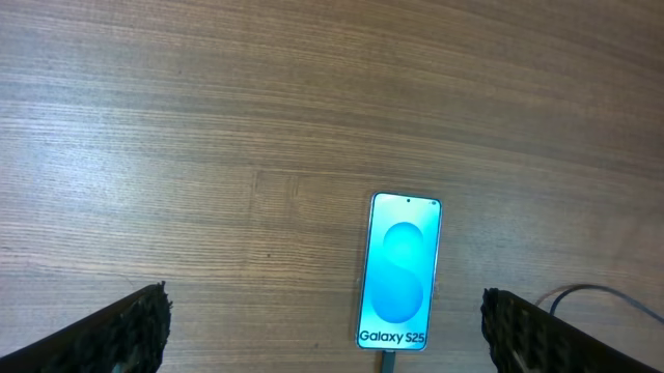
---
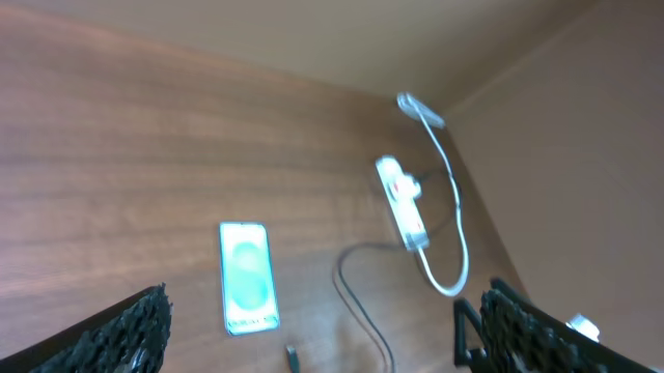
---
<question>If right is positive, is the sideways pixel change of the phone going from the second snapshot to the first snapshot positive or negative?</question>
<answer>Positive.</answer>
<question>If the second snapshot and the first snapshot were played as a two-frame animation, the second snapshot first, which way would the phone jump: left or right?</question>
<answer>Right.</answer>
